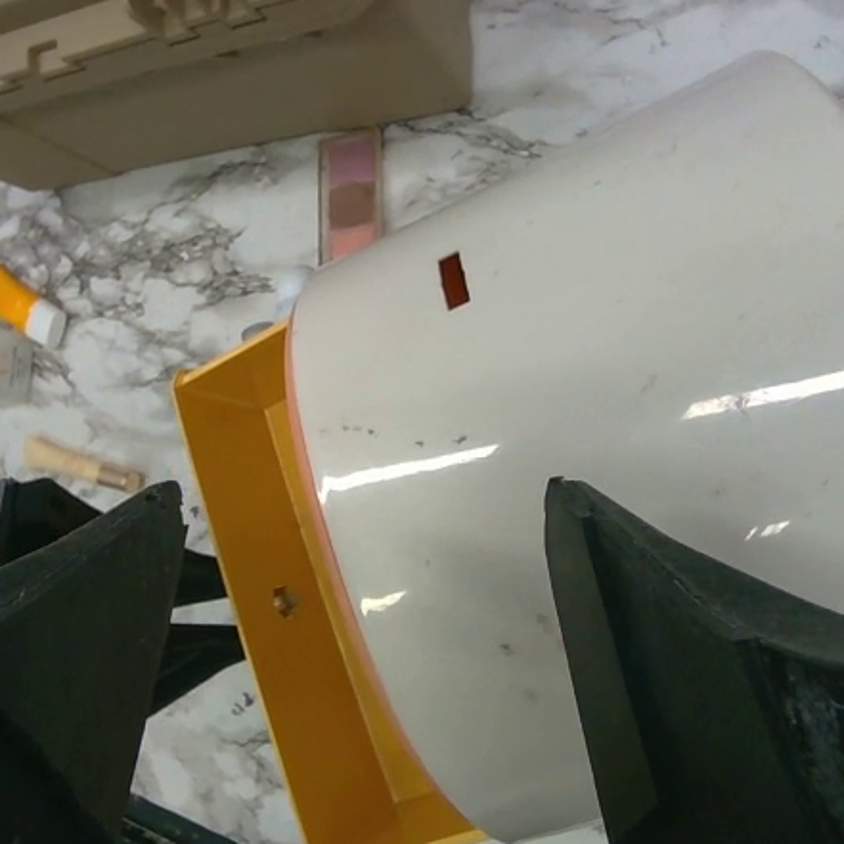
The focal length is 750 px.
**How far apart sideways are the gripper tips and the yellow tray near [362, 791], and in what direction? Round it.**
1 centimeter left

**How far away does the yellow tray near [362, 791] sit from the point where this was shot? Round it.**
33 centimeters

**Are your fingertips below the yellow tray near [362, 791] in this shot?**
no

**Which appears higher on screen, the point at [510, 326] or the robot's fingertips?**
the point at [510, 326]

